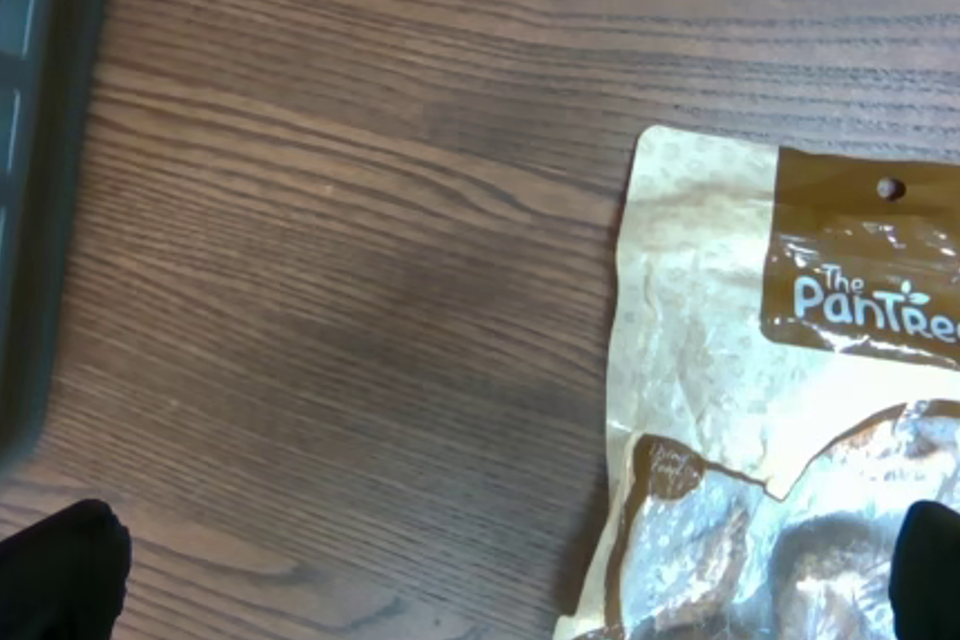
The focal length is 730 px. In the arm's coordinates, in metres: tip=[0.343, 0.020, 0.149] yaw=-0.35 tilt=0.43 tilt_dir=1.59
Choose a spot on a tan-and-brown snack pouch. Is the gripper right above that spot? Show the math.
Tan-and-brown snack pouch: at (885, 316)
Spot straight below the gripper: (570, 360)
Error right in the image: about 0.091 m
Error up in the image: about 0.018 m
Image right, in the arm's axes = (cos(yaw), sin(yaw)) = (cos(-0.35), sin(-0.35)) = (0.939, -0.343)
Image up, in the arm's axes = (-sin(yaw), cos(yaw)) = (0.343, 0.939)
Move = error right * image right + error up * image up = 0.091 * (0.939, -0.343) + 0.018 * (0.343, 0.939) = (0.092, -0.014) m
Goal = tip + move = (0.343, 0.020) + (0.092, -0.014) = (0.435, 0.006) m
Distance to move = sqrt(0.092^2 + (-0.014)^2) = 0.093 m
Lined up (within 0.02 m)? 0.093 >= 0.02, so no
